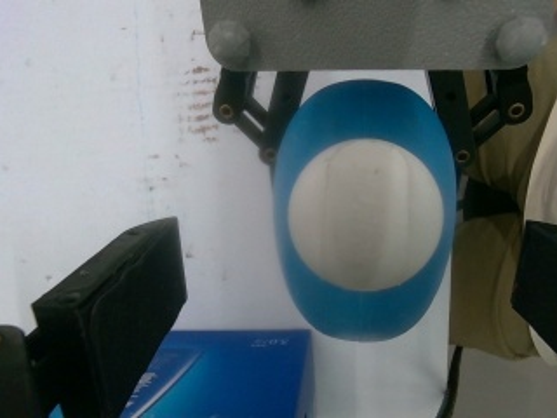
Quick check: width of the white cap @ column 366, row 213? Round it. Use a full sentence.
=> The breadth of the white cap @ column 366, row 213 is about 3 centimeters.
